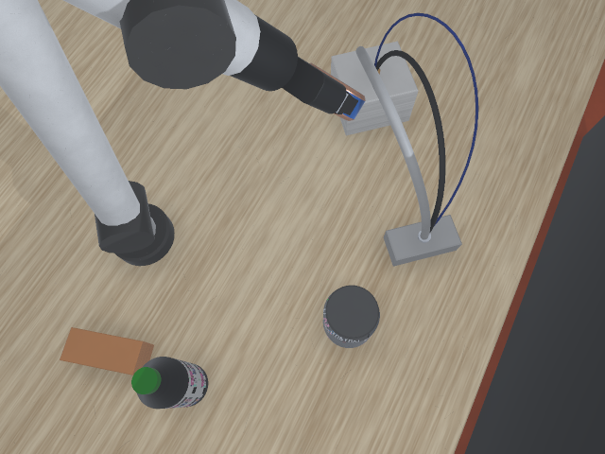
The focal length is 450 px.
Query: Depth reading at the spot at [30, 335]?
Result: 724 millimeters
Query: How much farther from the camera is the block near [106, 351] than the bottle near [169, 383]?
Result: 113 millimeters
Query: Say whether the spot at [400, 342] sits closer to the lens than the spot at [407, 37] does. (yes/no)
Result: yes
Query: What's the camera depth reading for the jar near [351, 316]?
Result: 616 millimeters
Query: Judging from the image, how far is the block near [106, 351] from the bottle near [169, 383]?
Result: 170 millimeters
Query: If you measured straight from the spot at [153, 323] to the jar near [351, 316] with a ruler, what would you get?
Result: 326 millimeters
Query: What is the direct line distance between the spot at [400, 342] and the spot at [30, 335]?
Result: 589 millimeters
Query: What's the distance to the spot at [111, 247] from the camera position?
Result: 672 millimeters
